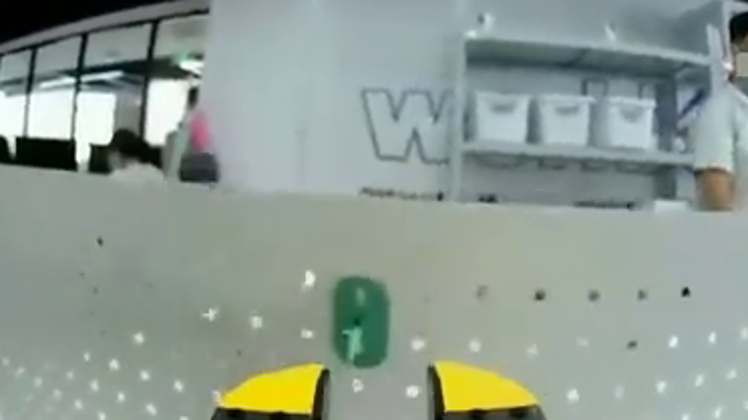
Prompt: Distance of the white perforated mounting plate from the lens? A rough figure will do. Write numbers in words.
Response: Sixteen centimetres.

Prompt: At what distance from the camera does the small green plastic hook appear? A rough figure will do. Write numbers in words.
Response: Eighteen centimetres.

Prompt: What's the straight distance from the white perforated mounting plate at (632, 354) over to the small green plastic hook at (360, 322)? A rough figure will do. Write numbers in words.
Response: Thirteen centimetres.

Prompt: check: width of the small green plastic hook < 4 centimetres? True or false?
Response: True.

